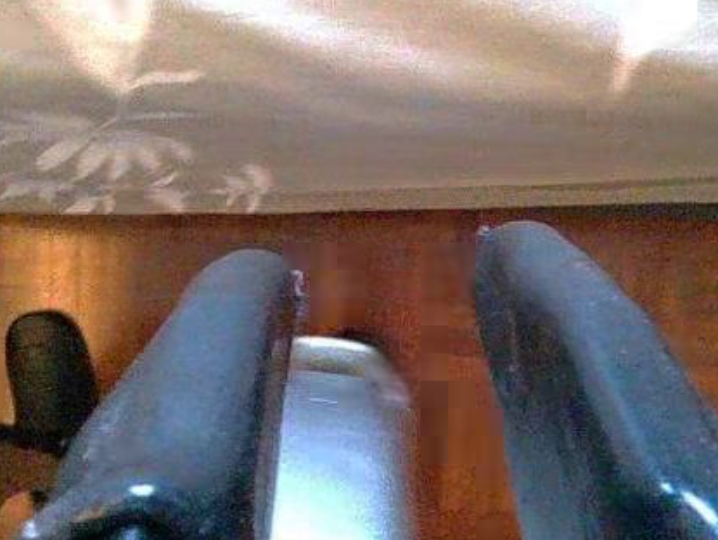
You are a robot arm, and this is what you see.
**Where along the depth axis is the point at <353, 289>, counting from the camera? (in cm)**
It's roughly 67.7 cm from the lens.

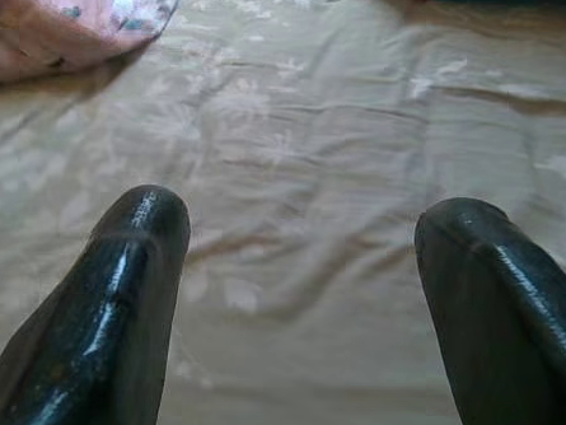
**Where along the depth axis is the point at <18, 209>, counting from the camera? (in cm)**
It's roughly 49.6 cm from the lens.

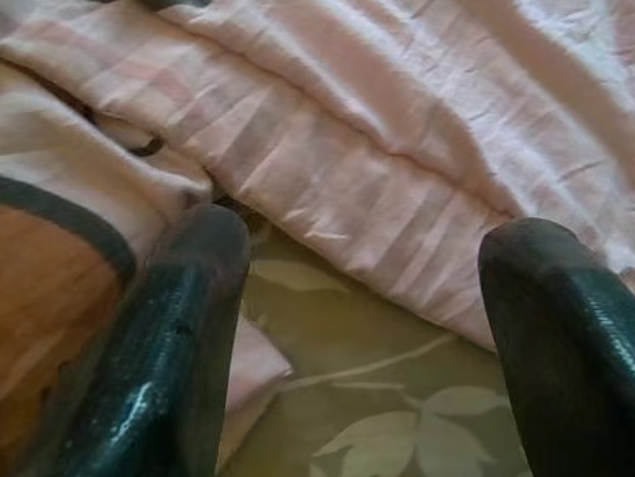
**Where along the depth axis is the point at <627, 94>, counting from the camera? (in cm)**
It's roughly 25.0 cm from the lens.

